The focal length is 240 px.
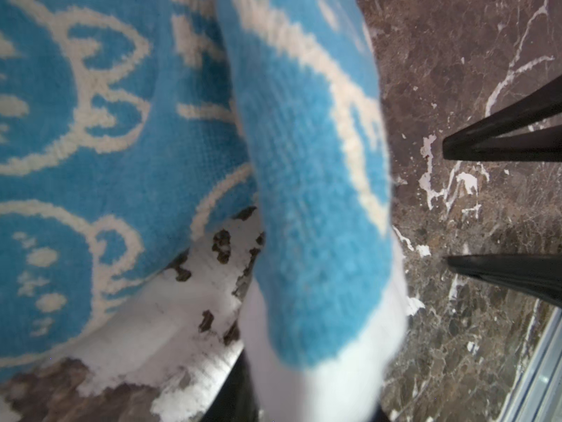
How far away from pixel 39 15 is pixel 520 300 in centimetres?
36.0

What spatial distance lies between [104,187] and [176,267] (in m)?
0.040

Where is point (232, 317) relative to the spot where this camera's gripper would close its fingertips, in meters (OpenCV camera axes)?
(-0.028, -0.002, 0.023)

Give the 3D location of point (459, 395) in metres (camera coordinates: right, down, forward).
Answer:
(0.141, 0.136, 0.179)

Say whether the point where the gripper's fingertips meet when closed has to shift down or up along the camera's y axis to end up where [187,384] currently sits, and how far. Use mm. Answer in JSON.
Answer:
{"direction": "down", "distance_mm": 23}

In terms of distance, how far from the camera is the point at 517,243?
0.208m

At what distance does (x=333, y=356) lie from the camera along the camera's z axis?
50mm

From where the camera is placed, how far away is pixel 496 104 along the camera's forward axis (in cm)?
19.6

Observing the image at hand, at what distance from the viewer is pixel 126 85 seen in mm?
92

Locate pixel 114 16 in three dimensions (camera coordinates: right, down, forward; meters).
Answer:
(-0.060, -0.066, 0.089)

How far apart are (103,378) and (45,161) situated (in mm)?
81

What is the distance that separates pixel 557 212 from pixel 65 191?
40.0 cm

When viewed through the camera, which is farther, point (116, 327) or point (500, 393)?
point (500, 393)

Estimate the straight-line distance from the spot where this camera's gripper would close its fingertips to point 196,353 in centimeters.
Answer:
4.7

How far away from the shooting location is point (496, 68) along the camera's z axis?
19.7 centimetres

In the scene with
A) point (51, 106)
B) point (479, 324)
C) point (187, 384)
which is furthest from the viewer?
point (479, 324)

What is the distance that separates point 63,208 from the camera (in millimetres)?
88

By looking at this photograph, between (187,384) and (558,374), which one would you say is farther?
(558,374)

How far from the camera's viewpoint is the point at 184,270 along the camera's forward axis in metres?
0.110

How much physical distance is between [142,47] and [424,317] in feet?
0.704

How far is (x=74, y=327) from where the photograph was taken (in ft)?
0.302

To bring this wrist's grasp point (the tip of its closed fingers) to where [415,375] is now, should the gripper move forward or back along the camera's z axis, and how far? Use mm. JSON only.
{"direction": "forward", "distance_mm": 67}

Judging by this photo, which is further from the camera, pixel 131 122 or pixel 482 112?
pixel 482 112

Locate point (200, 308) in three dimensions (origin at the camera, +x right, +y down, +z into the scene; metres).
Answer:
(-0.037, 0.042, 0.112)

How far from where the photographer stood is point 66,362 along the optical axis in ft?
0.312

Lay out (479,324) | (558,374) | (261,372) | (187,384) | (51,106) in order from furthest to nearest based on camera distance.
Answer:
(558,374)
(479,324)
(187,384)
(51,106)
(261,372)
